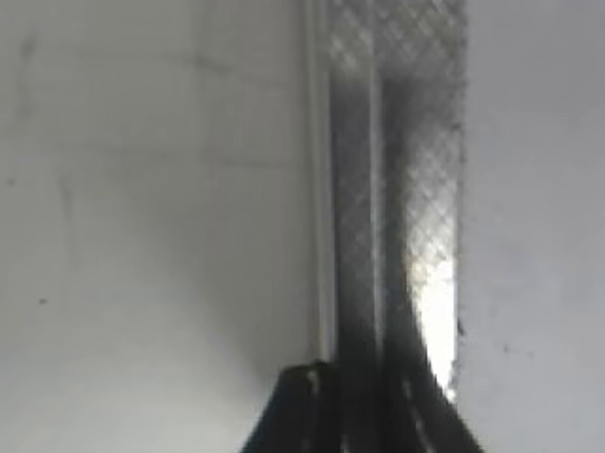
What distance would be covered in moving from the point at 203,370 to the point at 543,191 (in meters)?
0.048

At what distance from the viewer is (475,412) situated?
122 millimetres

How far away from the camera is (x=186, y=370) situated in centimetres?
11.8

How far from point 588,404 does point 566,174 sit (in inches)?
1.33

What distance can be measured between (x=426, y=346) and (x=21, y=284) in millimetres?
50

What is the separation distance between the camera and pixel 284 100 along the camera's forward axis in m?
0.106

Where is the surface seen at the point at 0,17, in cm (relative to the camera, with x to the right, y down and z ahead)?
(-3.2, -2.2, 10.0)

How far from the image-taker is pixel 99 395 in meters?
0.118

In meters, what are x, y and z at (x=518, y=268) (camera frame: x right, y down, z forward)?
(0.027, 0.005, 0.116)

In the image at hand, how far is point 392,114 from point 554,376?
0.043 m

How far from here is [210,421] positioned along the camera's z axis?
121 mm

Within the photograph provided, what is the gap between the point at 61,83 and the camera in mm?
103

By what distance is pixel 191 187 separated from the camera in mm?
109

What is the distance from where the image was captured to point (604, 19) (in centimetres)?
10.5

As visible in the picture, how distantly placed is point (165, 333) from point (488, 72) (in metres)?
0.050

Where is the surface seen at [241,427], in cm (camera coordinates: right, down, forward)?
(-0.8, 2.6, 12.2)

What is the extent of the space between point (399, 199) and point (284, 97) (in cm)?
1.8

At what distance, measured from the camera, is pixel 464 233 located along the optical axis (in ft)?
0.370
